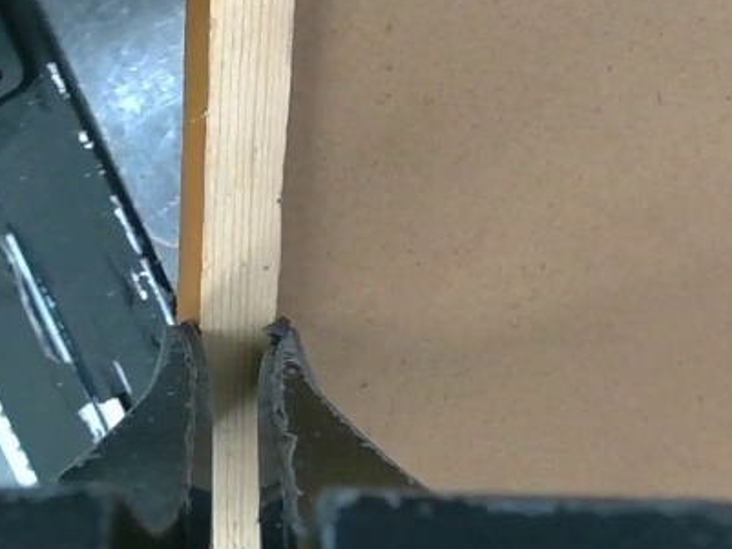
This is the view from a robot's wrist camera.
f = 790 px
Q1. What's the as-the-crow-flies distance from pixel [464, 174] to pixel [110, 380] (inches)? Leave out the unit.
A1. 11

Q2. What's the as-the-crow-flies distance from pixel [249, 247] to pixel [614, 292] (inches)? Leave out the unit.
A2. 3

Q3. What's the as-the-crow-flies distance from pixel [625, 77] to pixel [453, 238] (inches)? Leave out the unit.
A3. 2

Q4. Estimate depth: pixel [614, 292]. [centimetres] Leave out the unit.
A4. 18

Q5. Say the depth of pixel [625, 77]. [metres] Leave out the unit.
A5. 0.17

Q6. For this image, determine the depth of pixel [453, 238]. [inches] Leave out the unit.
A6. 7

